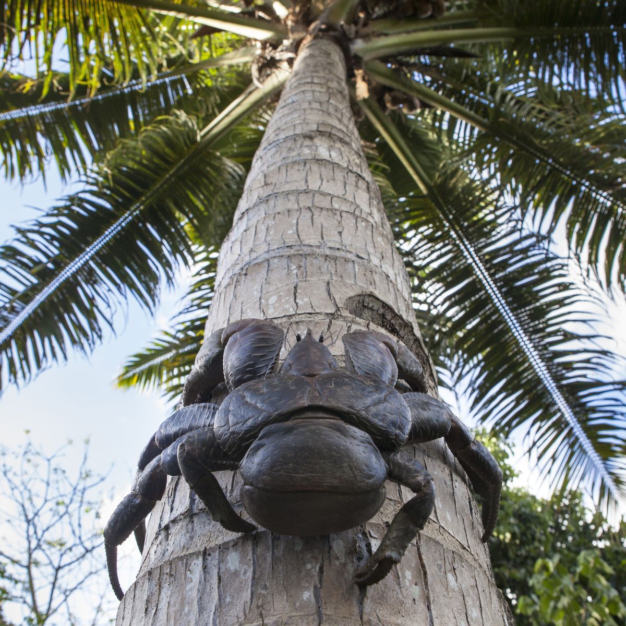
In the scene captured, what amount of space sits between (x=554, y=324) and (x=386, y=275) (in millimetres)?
2525

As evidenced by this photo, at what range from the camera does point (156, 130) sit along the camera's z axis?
4.80 metres

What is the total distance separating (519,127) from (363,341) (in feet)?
13.3

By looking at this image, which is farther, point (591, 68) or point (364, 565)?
point (591, 68)

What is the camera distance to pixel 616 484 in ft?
12.6

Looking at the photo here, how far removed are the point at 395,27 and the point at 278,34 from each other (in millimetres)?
900

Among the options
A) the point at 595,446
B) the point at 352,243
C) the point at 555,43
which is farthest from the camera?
the point at 555,43

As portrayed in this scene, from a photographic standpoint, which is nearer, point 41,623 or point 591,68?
point 591,68

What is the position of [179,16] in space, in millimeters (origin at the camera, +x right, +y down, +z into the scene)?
(-1002, -2229, 4617)

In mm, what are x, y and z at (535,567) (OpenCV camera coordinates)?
(1830, 2092, 5055)

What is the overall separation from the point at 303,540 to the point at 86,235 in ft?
12.5

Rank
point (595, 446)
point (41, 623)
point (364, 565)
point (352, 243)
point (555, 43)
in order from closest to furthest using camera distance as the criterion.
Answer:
1. point (364, 565)
2. point (352, 243)
3. point (595, 446)
4. point (555, 43)
5. point (41, 623)

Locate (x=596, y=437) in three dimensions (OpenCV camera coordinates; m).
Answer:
(1.79, 0.79, 3.89)

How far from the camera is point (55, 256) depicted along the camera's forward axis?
13.9 feet

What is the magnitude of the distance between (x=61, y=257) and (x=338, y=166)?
2.53 m

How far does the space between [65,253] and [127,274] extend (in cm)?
45

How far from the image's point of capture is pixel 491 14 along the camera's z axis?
4.88 m

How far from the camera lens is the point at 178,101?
587 cm

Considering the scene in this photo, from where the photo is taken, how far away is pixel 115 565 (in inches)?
57.6

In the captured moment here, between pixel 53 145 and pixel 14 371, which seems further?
pixel 53 145

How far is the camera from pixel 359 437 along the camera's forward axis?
3.23 feet

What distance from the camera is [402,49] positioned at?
461 cm

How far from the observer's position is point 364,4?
15.4 ft
